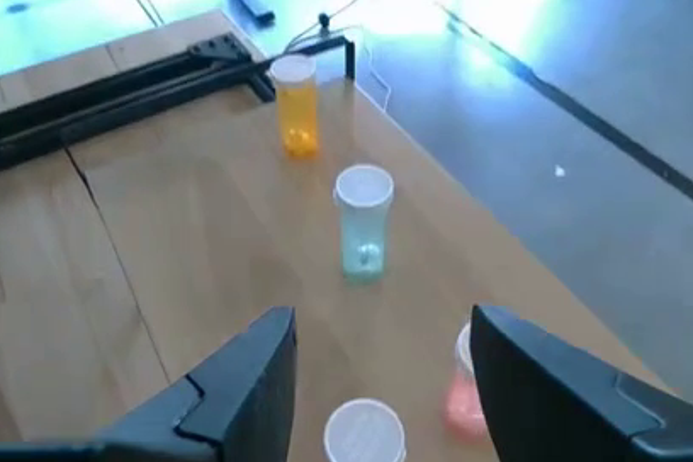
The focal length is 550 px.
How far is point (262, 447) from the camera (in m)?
0.073
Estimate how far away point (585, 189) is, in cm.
168.0
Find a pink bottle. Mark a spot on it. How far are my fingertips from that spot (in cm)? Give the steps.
Where the fingertips would meet: pixel (394, 325), depth ≈ 10.9 cm
Pink bottle: pixel (366, 428), depth ≈ 18.0 cm
Forward = object depth - fingertip depth = 18.0 - 10.9 = 7.1 cm
Right of the fingertips ≈ -0.2 cm
Down from the fingertips ≈ 4.6 cm
Total distance = √(forward² + right² + down²) = √(7.1² + (-0.2)² + 4.6²) = 8.5 cm
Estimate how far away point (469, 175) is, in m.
1.734
